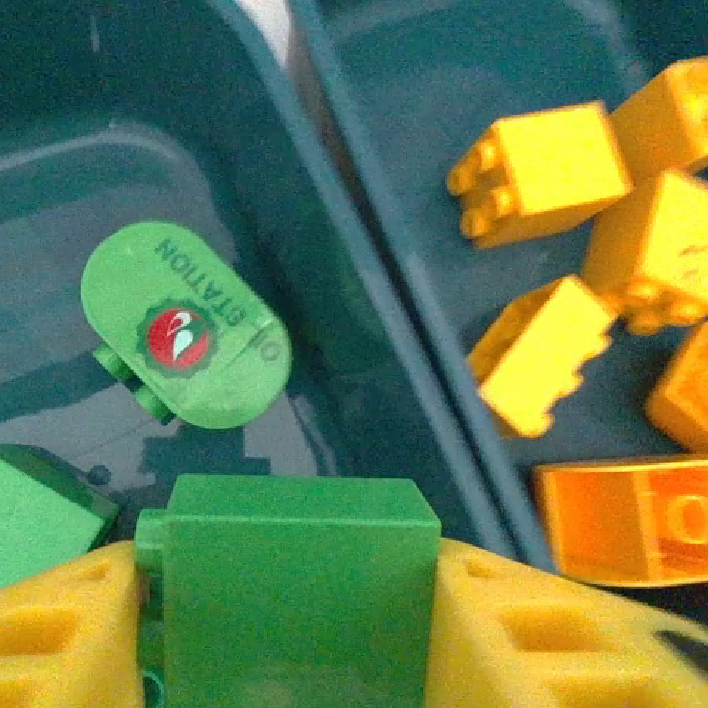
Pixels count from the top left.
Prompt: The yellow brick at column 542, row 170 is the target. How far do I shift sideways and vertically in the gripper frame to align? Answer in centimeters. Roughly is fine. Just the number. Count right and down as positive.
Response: (8, -5)

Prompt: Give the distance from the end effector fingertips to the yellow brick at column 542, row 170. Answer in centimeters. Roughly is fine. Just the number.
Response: 15

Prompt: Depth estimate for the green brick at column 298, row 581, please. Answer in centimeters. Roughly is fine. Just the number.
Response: 8

